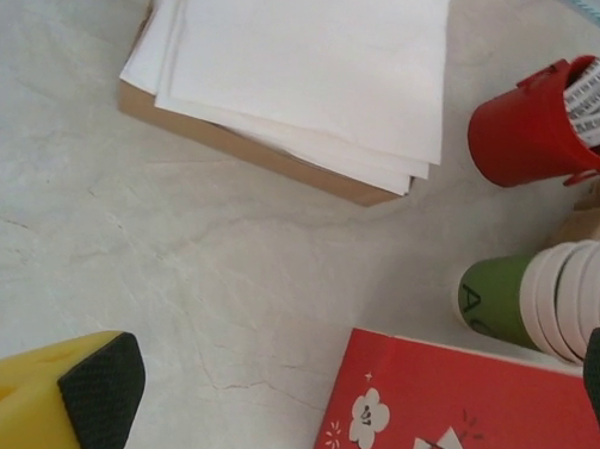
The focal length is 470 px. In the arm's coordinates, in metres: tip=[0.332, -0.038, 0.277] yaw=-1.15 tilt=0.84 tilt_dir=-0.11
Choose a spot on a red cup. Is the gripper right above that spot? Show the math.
Red cup: at (524, 141)
Going straight down, the gripper lands at: (172, 312)
Error right in the image ≈ 0.264 m
Error up in the image ≈ 0.138 m
Image right, in the arm's axes = (cos(yaw), sin(yaw)) = (cos(-1.15), sin(-1.15)) = (0.408, -0.913)
Image up, in the arm's axes = (-sin(yaw), cos(yaw)) = (0.913, 0.408)
Move = error right × image right + error up × image up = 0.264 × (0.408, -0.913) + 0.138 × (0.913, 0.408) = (0.234, -0.185) m
Goal = tip + move = (0.332, -0.038) + (0.234, -0.185) = (0.566, -0.223) m
Distance to move = √(0.234² + (-0.185)²) = 0.298 m
Lined up (within 0.02 m)? 0.298 ≥ 0.02, so no
